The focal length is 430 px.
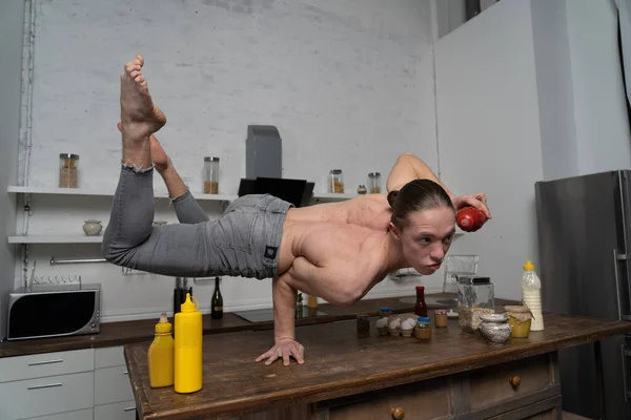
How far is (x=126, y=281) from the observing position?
308cm

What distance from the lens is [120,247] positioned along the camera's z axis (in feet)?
4.91

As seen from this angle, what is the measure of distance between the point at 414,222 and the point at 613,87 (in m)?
3.23

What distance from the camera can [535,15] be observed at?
3.63 meters

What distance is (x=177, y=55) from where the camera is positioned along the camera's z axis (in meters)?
3.42

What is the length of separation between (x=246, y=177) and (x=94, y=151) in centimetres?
113

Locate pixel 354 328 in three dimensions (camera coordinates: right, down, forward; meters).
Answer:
(0.20, 0.60, 2.16)

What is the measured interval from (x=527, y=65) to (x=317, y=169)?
6.59 ft

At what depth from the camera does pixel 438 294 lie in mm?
4172

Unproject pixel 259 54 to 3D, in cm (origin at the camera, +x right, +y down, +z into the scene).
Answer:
(-49, -137, 374)

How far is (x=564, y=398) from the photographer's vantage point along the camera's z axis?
3100 mm

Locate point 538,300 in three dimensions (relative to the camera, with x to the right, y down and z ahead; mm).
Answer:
(1041, 424, 1985)

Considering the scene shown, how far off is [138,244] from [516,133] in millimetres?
3338

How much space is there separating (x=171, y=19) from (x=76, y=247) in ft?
6.30

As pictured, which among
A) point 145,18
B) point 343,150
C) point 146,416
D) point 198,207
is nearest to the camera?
point 146,416

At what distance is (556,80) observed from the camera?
369 centimetres

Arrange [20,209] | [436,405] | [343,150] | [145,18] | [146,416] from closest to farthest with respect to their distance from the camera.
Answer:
[146,416]
[436,405]
[20,209]
[145,18]
[343,150]

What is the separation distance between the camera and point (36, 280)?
2820 mm

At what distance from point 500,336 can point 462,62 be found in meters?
3.37

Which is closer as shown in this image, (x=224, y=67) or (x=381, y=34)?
(x=224, y=67)

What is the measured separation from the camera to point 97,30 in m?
3.16

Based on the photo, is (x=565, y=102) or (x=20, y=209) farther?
(x=565, y=102)

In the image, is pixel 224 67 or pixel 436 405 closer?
pixel 436 405
